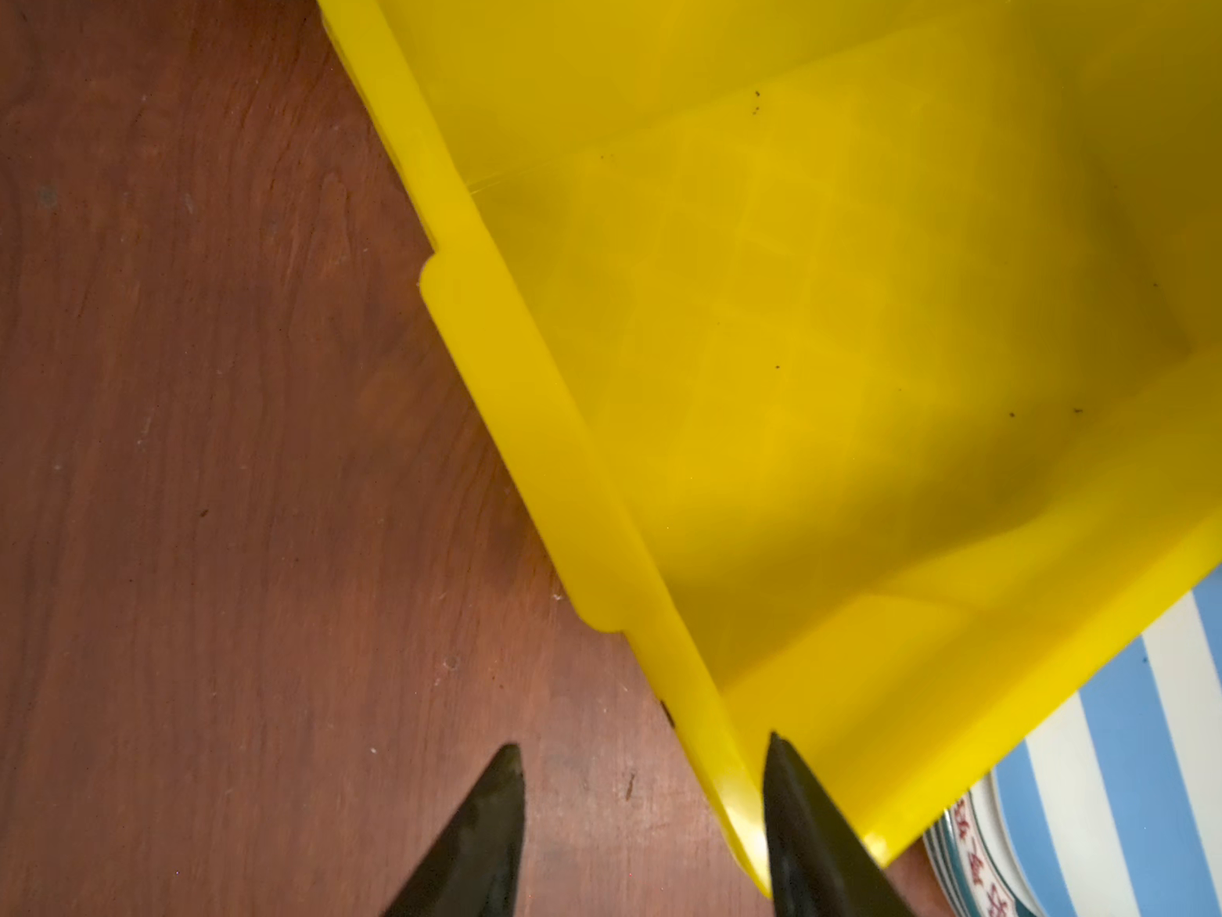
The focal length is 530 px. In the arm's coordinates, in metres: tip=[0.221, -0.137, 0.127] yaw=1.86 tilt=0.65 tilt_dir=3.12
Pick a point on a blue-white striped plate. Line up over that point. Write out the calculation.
Blue-white striped plate: pixel (1210, 788)
Where the gripper would land: (575, 647)
Error right in the picture ≈ 0.295 m
Error up in the picture ≈ -0.068 m
Picture right, in the arm's axes = (cos(yaw), sin(yaw)) = (cos(1.86), sin(1.86)) = (-0.285, 0.958)
Picture up, in the arm's axes = (-sin(yaw), cos(yaw)) = (-0.958, -0.285)
Move = error right × picture right + error up × picture up = 0.295 × (-0.285, 0.958) + (-0.068) × (-0.958, -0.285) = (-0.019, 0.302) m
Goal = tip + move = (0.221, -0.137) + (-0.019, 0.302) = (0.202, 0.165) m
Distance to move = √((-0.019)² + 0.302²) = 0.303 m
Lined up already (within 0.02 m)? 0.303 ≥ 0.02, so no
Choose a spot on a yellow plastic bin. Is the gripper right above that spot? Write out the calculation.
Yellow plastic bin: pixel (918, 289)
Where the gripper would land: (575, 647)
Error right in the picture ≈ 0.163 m
Error up in the picture ≈ 0.153 m
Picture right, in the arm's axes = (cos(yaw), sin(yaw)) = (cos(1.86), sin(1.86)) = (-0.285, 0.958)
Picture up, in the arm's axes = (-sin(yaw), cos(yaw)) = (-0.958, -0.285)
Move = error right × picture right + error up × picture up = 0.163 × (-0.285, 0.958) + 0.153 × (-0.958, -0.285) = (-0.193, 0.113) m
Goal = tip + move = (0.221, -0.137) + (-0.193, 0.113) = (0.028, -0.024) m
Distance to move = √((-0.193)² + 0.113²) = 0.224 m
Lined up (within 0.02 m)? 0.224 ≥ 0.02, so no
